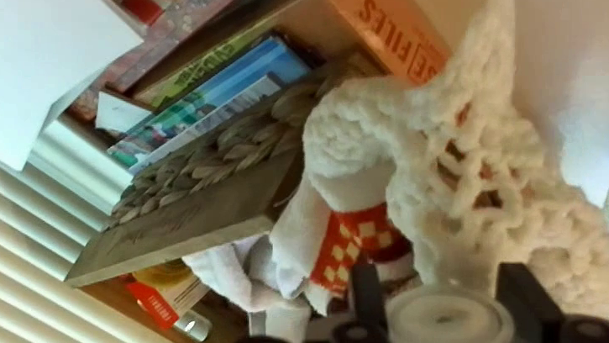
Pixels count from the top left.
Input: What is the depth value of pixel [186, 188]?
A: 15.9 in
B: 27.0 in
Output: A
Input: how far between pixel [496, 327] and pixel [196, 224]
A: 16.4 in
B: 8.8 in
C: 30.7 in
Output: B
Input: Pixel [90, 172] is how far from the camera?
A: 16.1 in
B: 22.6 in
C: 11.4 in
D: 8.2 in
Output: B
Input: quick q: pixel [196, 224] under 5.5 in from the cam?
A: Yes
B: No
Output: B
